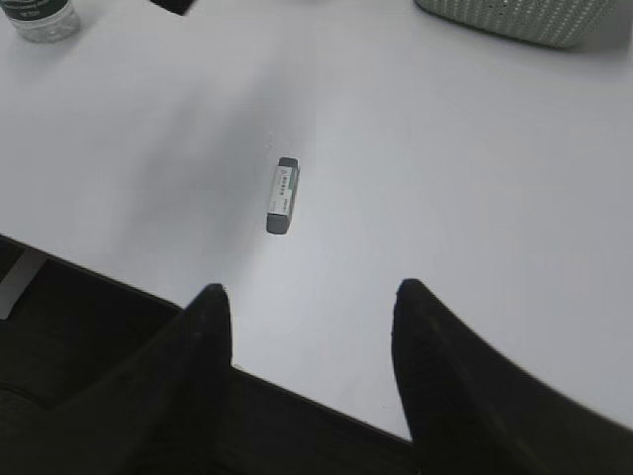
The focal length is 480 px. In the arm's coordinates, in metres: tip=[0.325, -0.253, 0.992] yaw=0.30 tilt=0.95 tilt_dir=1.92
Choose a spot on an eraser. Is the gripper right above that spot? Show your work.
Eraser: at (285, 196)
Going straight down, the gripper lands at: (331, 427)
Error right in the image ~ -0.029 m
Error up in the image ~ 0.156 m
Image right, in the arm's axes = (cos(yaw), sin(yaw)) = (cos(0.30), sin(0.30)) = (0.955, 0.296)
Image up, in the arm's axes = (-sin(yaw), cos(yaw)) = (-0.296, 0.955)
Move = error right * image right + error up * image up = -0.029 * (0.955, 0.296) + 0.156 * (-0.296, 0.955) = (-0.074, 0.140) m
New position = tip + move = (0.325, -0.253) + (-0.074, 0.140) = (0.251, -0.113) m
Length of the move = sqrt((-0.074)**2 + 0.140**2) = 0.158 m
Lined up (within 0.02 m)? 0.158 >= 0.02, so no
